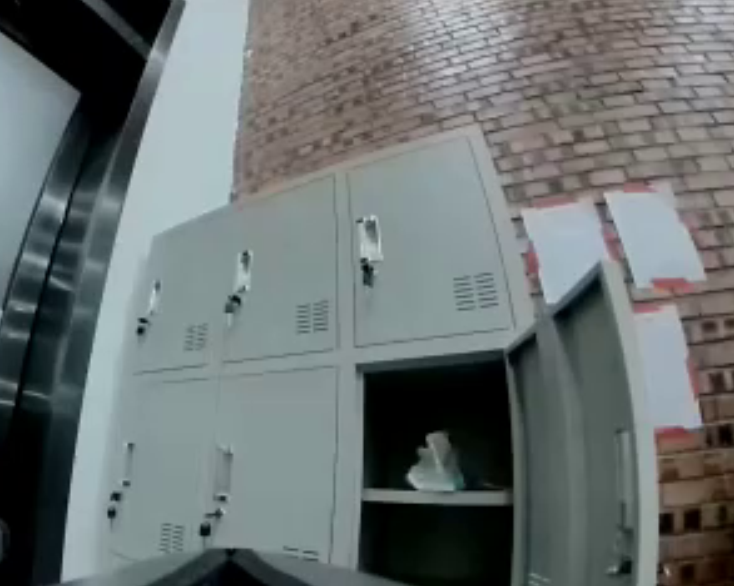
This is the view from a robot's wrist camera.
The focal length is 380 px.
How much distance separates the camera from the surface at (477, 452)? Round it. about 0.82 m
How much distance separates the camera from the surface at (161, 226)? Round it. about 1.08 m
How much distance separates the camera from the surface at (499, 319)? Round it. about 0.63 m
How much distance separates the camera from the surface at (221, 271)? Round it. about 0.85 m
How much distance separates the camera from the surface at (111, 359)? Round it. about 0.79 m
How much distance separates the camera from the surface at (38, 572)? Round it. about 0.45 m
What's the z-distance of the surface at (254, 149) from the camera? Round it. about 1.66 m
